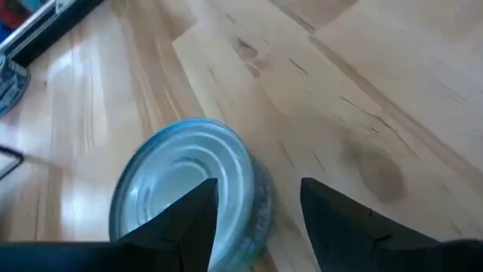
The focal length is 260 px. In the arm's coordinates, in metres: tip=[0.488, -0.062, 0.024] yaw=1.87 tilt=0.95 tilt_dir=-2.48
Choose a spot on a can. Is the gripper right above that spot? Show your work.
Can: at (4, 75)
Going straight down, the gripper lands at: (286, 209)
Gap right in the image ≈ -0.354 m
Gap up in the image ≈ 0.215 m
Image right, in the arm's axes = (cos(yaw), sin(yaw)) = (cos(1.87), sin(1.87)) = (-0.295, 0.956)
Image up, in the arm's axes = (-sin(yaw), cos(yaw)) = (-0.956, -0.295)
Move = gap right × image right + gap up × image up = -0.354 × (-0.295, 0.956) + 0.215 × (-0.956, -0.295) = (-0.101, -0.402) m
Target = tip + move = (0.488, -0.062) + (-0.101, -0.402) = (0.387, -0.464) m
Length of the move = √((-0.101)² + (-0.402)²) = 0.414 m
Lined up (within 0.02 m)? 0.414 ≥ 0.02, so no
